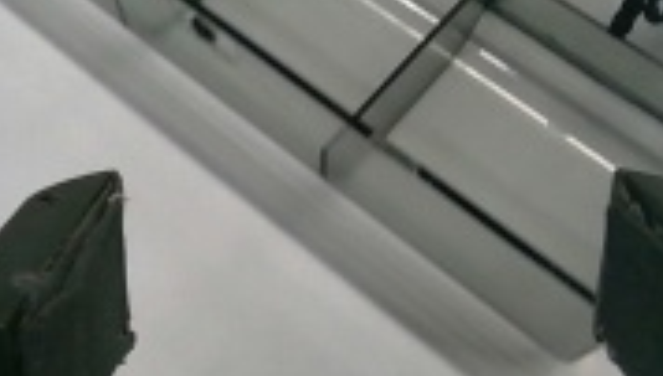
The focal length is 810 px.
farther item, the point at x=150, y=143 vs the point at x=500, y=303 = the point at x=150, y=143
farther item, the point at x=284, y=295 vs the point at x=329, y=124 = the point at x=284, y=295
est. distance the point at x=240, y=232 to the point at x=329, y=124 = 4.1 cm
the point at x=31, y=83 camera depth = 19.0 cm
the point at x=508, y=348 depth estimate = 16.9 cm
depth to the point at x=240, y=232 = 17.7 cm
